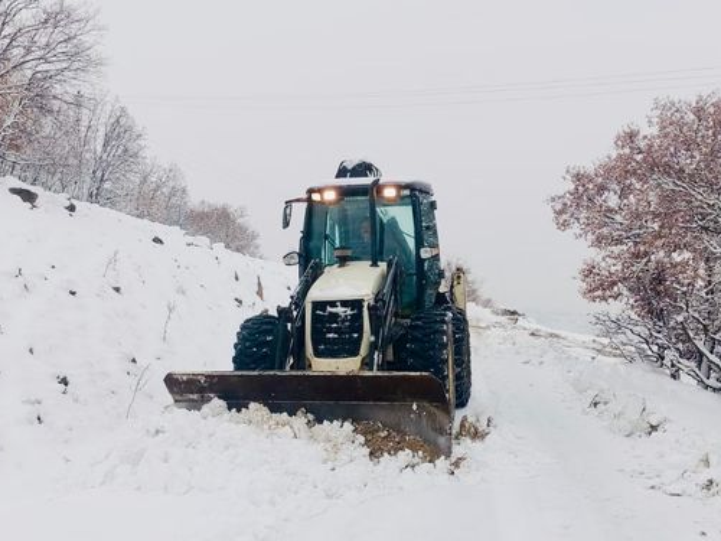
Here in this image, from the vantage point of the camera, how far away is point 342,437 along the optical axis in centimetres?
542

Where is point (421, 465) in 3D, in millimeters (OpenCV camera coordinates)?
(518, 1644, 5350)

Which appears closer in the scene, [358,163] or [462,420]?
[462,420]

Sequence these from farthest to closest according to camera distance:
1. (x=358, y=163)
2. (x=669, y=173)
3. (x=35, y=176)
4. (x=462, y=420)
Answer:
(x=35, y=176) → (x=669, y=173) → (x=358, y=163) → (x=462, y=420)

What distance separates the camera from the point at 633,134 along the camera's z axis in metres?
12.4

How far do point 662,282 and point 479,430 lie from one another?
6.63 m

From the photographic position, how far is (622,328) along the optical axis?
1227cm

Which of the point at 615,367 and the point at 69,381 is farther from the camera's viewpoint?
the point at 615,367

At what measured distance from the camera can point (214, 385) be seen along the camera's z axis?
595 cm

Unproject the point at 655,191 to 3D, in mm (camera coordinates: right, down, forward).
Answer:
(5354, -1439, 11385)

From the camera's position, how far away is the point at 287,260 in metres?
7.72

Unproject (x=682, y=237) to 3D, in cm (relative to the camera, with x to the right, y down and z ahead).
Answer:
(538, -55, 1045)

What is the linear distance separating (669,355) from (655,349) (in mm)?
2100

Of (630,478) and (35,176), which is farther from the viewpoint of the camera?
(35,176)

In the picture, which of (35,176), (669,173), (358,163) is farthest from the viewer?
(35,176)

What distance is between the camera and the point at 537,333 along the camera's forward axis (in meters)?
26.2

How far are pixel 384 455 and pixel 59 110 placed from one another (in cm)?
1518

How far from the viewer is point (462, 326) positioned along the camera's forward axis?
7.88 meters

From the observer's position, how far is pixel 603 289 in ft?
40.1

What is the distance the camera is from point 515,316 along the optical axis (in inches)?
1400

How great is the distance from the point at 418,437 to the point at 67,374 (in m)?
4.65

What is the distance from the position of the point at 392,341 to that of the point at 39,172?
34203 mm

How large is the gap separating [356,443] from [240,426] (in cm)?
101
